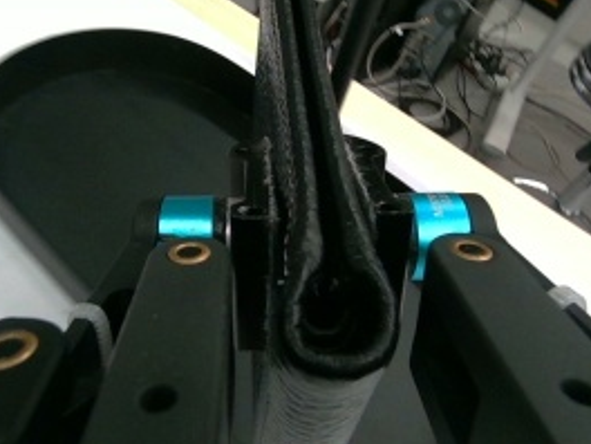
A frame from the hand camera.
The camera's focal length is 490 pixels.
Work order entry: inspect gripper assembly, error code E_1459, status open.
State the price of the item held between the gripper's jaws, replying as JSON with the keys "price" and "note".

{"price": null, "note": "The price can't be told from the photo."}

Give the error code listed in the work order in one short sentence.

The error code is E_1459.

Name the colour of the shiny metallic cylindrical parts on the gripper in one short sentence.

They are bright blue, close to turquoise.

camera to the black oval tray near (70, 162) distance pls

About 24.5 cm.

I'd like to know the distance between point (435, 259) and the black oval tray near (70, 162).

The distance is about 22.2 cm.

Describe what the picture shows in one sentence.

A robot gripper holds a folded black item above a pale table with a dark tray on it, while cables lie tangled on the floor in the background.

